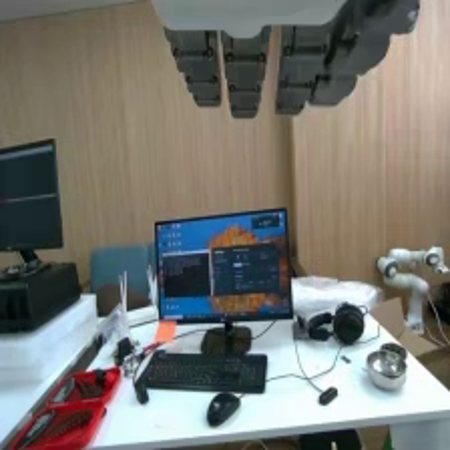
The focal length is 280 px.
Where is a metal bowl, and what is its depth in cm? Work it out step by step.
Pixel: (386, 368)
Opposite edges: (368, 369), (404, 369)
Apparent size = 404 - 368 = 36 px
Actual size ~ 10.2 cm
Distance from the camera = focal length * actual size / apparent size = 280 * 10.2 / 36 = 79.3 cm
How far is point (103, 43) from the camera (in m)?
2.66
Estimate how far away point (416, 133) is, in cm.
257.7
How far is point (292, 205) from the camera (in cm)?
270.1
